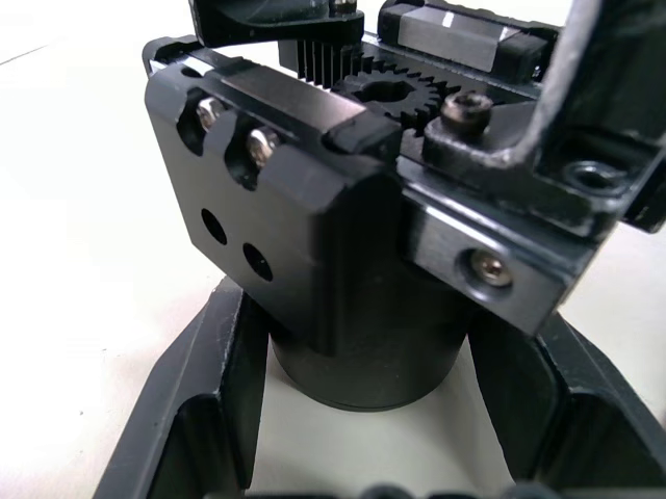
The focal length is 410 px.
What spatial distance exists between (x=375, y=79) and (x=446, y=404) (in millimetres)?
69

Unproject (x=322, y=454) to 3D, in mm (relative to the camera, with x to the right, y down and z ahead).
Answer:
(-2, 43, 85)

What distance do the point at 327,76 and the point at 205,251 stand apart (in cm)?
3.8

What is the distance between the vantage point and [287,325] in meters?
0.06

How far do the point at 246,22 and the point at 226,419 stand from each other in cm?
6.6

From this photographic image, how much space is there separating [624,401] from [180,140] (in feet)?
0.24

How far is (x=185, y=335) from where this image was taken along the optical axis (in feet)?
0.22

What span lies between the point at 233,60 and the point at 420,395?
75 millimetres

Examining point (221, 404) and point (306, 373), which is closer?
point (221, 404)

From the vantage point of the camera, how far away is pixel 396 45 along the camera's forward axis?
72mm

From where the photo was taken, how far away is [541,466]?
0.07m

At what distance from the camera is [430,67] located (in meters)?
0.07

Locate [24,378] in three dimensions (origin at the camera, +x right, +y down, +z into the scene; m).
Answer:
(-0.071, 0.030, 0.092)

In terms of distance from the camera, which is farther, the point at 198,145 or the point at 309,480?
the point at 309,480

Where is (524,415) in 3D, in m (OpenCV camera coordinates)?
(0.032, 0.028, 0.067)

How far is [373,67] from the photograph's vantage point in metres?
0.07

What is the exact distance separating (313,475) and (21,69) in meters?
0.24

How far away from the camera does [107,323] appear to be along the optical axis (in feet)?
0.33

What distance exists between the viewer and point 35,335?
0.326 feet

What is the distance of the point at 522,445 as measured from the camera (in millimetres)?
67

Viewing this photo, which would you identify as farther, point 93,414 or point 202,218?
point 93,414
